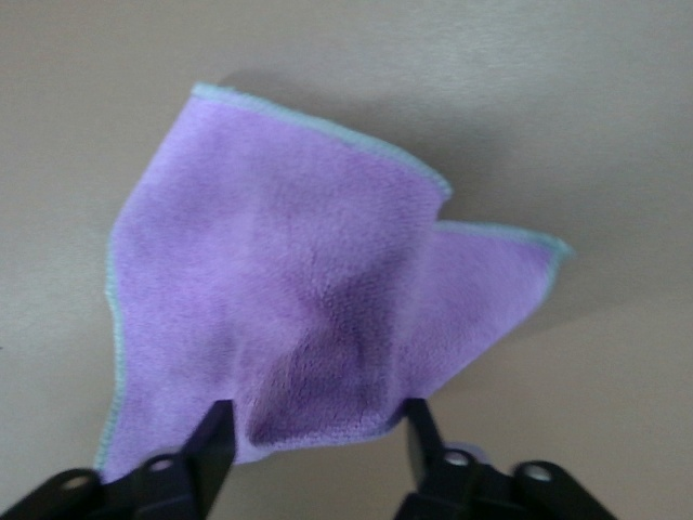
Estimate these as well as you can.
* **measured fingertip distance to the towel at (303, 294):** 4.9 cm
